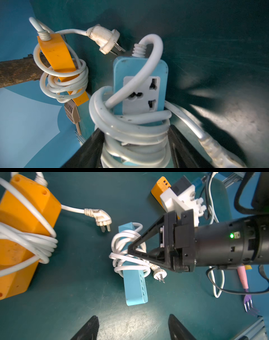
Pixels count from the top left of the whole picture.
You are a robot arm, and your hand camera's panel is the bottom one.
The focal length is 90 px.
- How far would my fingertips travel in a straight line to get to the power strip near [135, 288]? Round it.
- My estimate: 2 inches.
